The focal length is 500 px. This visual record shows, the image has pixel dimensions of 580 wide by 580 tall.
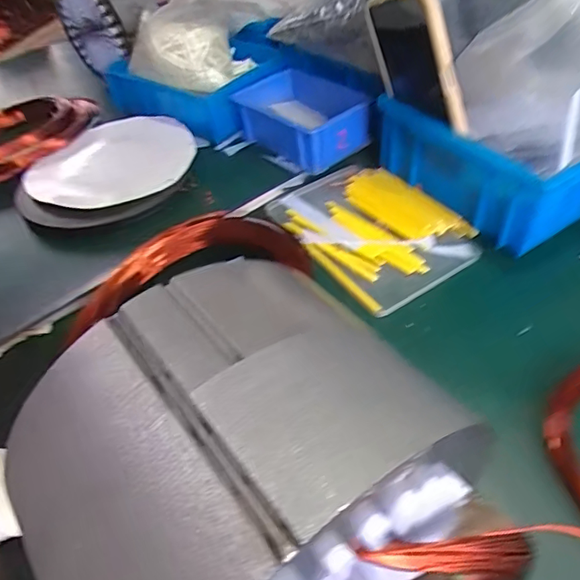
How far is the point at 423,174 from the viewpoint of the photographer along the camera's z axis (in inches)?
19.58

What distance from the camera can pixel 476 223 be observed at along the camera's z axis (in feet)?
1.52

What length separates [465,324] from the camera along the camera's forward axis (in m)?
0.39

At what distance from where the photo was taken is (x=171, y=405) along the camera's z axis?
0.462 ft

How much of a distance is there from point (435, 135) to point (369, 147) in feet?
0.42

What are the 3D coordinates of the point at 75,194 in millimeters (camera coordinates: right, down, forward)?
(-225, -100, 525)

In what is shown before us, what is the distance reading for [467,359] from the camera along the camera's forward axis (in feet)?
1.20

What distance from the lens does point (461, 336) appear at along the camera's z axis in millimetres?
378

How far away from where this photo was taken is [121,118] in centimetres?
65.3

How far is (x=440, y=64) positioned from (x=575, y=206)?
0.581 ft

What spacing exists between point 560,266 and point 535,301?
0.05 m

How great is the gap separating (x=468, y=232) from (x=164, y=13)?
1.433 feet

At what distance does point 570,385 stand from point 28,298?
44.7cm

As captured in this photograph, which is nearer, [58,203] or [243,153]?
[58,203]

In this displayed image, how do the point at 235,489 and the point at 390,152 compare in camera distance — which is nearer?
the point at 235,489

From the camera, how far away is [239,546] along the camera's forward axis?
115 mm

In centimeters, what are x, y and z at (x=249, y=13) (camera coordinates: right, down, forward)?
(-5.1, -35.5, 64.3)

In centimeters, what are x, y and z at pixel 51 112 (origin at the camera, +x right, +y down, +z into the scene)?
(-32.3, -24.0, 68.0)

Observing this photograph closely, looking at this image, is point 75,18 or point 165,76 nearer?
point 165,76

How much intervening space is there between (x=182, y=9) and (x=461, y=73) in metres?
0.36

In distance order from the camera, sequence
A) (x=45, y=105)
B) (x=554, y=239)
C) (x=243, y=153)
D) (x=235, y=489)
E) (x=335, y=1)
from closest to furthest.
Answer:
(x=235, y=489) → (x=554, y=239) → (x=335, y=1) → (x=243, y=153) → (x=45, y=105)

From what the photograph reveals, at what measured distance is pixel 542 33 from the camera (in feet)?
1.26

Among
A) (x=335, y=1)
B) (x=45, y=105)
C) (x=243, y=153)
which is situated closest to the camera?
(x=335, y=1)
